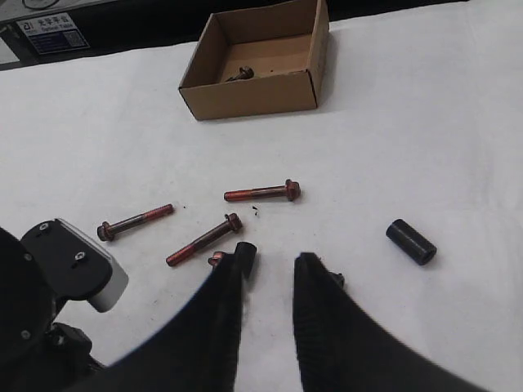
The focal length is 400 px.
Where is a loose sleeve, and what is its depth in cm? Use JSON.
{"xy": [410, 242], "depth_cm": 29.5}
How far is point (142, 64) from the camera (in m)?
0.599
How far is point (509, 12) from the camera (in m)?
0.456
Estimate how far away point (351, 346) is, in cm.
7.2
